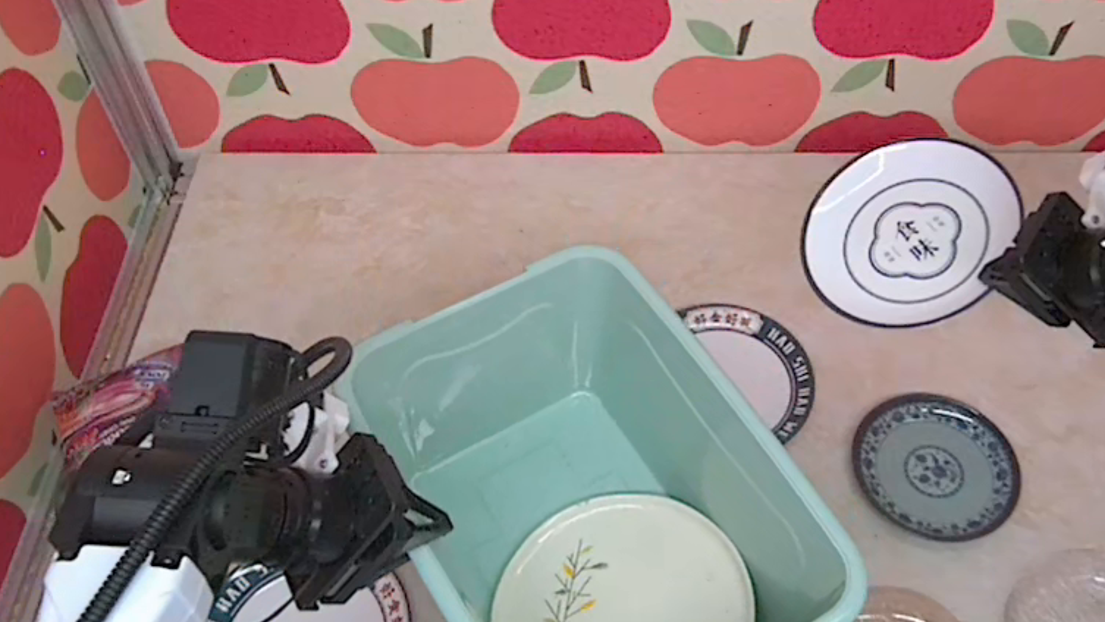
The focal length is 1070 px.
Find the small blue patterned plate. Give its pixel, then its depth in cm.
(942, 468), 98.4 cm
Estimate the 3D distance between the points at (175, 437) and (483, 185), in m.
0.66
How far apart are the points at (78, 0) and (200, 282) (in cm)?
30.3
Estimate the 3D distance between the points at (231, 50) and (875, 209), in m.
0.69
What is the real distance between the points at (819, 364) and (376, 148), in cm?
57.2
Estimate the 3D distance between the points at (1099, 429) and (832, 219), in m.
0.35
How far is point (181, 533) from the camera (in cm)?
49.9
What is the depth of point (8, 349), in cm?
93.7
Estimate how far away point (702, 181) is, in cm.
122.7
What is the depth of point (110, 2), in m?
1.10
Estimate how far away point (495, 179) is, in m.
1.23
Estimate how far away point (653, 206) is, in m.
1.21
